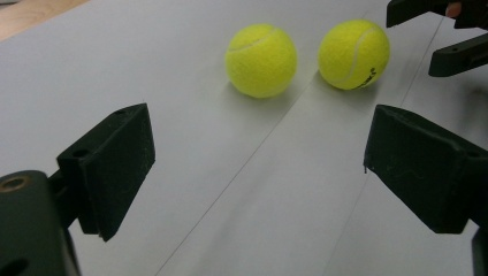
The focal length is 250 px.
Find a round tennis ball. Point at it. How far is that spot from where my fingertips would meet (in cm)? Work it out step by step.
Where the fingertips would meet: at (254, 127), depth ≈ 10.8 cm
Round tennis ball: at (355, 45), depth ≈ 22.0 cm
Forward = object depth - fingertip depth = 22.0 - 10.8 = 11.2 cm
Right of the fingertips ≈ 9.4 cm
Down from the fingertips ≈ -7.8 cm
Distance = √(forward² + right² + down²) = √(11.2² + 9.4² + (-7.8)²) = 16.6 cm
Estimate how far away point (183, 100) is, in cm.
24.6
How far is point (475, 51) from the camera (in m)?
0.172
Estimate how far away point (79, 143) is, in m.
0.068
